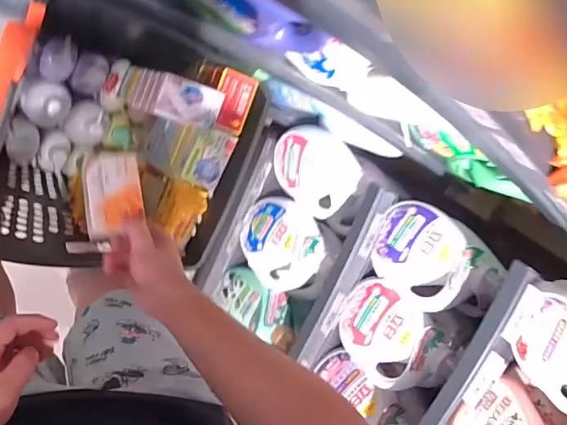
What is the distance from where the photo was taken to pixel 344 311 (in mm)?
1114

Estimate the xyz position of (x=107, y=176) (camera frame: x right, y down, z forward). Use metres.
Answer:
(-0.212, -0.046, 0.584)

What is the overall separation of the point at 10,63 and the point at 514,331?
83.6 centimetres

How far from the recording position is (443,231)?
1.001 metres

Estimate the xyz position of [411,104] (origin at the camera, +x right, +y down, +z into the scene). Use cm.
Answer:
(26.0, -21.2, 95.6)

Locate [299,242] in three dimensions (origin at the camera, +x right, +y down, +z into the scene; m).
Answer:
(0.040, 0.073, 1.249)

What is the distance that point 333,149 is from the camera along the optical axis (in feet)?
4.067

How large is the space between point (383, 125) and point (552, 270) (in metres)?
0.772

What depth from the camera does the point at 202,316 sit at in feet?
1.677

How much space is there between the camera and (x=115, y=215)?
569 millimetres

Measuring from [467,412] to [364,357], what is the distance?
12.65 inches

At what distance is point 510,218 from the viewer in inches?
52.90

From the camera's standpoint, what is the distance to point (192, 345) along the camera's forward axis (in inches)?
19.71

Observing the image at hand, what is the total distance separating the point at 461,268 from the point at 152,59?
0.714 metres

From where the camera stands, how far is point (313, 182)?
1.283m

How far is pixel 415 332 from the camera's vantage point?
3.311 feet
